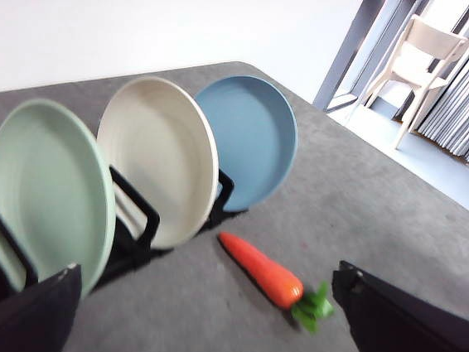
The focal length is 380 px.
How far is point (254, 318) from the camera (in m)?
0.48
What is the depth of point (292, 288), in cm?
48.1
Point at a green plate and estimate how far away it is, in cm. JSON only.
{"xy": [48, 184], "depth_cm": 40.8}
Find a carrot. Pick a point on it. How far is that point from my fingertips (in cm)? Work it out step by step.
Where the fingertips would meet: pixel (209, 275), depth ≈ 13.3 cm
Carrot: pixel (307, 306), depth ≈ 46.8 cm
Forward = object depth - fingertip depth = 46.8 - 13.3 = 33.5 cm
Right of the fingertips ≈ 12.1 cm
Down from the fingertips ≈ 10.7 cm
Straight-line distance = sqrt(forward^2 + right^2 + down^2) = sqrt(33.5^2 + 12.1^2 + 10.7^2) = 37.2 cm
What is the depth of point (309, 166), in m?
0.79
